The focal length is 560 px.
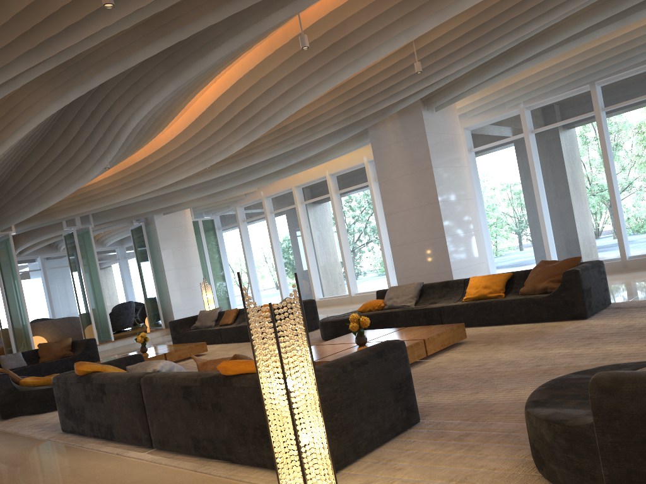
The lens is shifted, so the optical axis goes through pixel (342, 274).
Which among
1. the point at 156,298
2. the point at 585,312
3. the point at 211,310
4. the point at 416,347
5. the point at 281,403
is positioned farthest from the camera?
the point at 156,298

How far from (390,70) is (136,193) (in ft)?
23.1

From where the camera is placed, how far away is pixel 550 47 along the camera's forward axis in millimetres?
8097

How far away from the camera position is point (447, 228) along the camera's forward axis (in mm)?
10003

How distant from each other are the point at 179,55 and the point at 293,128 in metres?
4.47

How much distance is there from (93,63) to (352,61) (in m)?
3.09

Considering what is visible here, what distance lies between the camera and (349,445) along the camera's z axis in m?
3.14

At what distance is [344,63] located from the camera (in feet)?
23.2

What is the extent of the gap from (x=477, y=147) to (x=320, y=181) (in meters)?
4.84

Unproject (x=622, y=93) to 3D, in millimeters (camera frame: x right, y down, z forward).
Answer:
(5071, -3268, 10110)

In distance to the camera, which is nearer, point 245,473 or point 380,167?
point 245,473

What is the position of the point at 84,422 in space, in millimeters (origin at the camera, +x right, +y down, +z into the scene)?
(-2323, 1339, 5047)

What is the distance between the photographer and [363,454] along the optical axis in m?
3.23

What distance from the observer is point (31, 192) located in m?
11.9

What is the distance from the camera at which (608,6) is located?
22.4 feet

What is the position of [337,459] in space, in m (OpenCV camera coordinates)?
(-0.03, 1.02, 3.07)

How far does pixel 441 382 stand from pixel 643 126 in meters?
7.84

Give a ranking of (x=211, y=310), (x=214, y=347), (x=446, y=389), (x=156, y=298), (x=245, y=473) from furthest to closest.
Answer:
1. (x=156, y=298)
2. (x=211, y=310)
3. (x=214, y=347)
4. (x=446, y=389)
5. (x=245, y=473)

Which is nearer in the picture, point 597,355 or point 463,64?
point 597,355

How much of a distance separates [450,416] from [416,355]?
182 centimetres

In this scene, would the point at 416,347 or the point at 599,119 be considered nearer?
the point at 416,347

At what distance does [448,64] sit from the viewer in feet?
25.7

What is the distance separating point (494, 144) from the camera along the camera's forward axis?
11790mm
